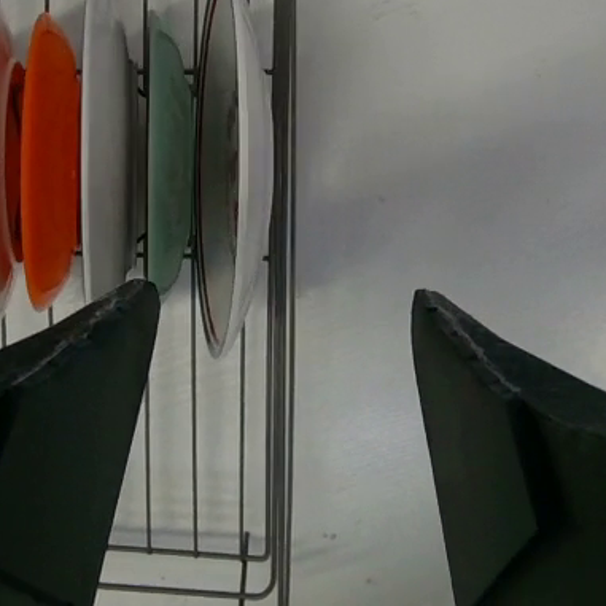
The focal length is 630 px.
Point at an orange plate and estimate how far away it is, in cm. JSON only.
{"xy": [48, 207], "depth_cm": 27.2}
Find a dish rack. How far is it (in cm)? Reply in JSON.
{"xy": [207, 535], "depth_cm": 40.9}
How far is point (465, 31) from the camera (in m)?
0.369
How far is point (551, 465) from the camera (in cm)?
6.3
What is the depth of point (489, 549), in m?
0.085
